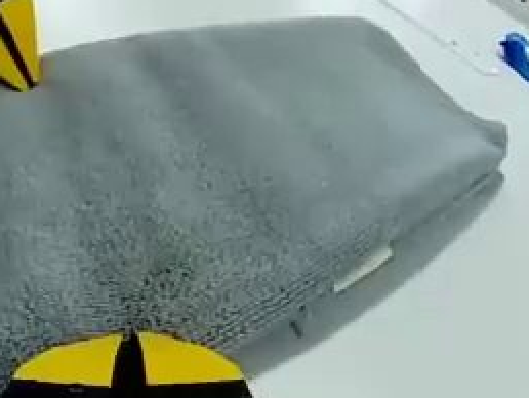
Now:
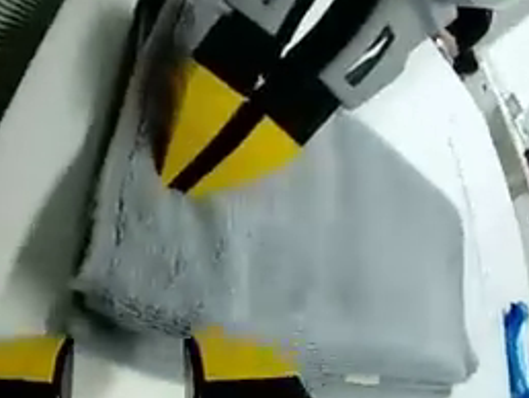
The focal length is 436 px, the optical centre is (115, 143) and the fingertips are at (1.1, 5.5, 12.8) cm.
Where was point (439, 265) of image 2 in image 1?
[386, 76]
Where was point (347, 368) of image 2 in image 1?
[335, 274]
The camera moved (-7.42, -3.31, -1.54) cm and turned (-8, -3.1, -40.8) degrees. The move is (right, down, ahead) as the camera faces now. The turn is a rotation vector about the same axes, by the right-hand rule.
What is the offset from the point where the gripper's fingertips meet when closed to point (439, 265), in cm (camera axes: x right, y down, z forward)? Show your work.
Match in image 1: (386, 76)
Lens distortion: too large to triangulate
Estimated depth ≈ 24.7 cm
Right of the camera ≈ 24.0 cm
Down from the camera ≈ 9.1 cm
Offset = (right, down, depth) − fingertips = (24.0, 9.1, 24.7) − (1.1, 5.5, 12.8) = (22.9, 3.6, 11.9) cm
Would the fingertips close on that exact spot? no
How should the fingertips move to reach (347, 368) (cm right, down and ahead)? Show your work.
Match in image 1: (335, 274)
Lens distortion: too large to triangulate
Estimated depth ≈ 16.2 cm
Right of the camera ≈ 10.8 cm
Down from the camera ≈ 10.5 cm
Offset = (right, down, depth) − fingertips = (10.8, 10.5, 16.2) − (1.1, 5.5, 12.8) = (9.7, 5.0, 3.4) cm
Would the fingertips close on that exact spot? no
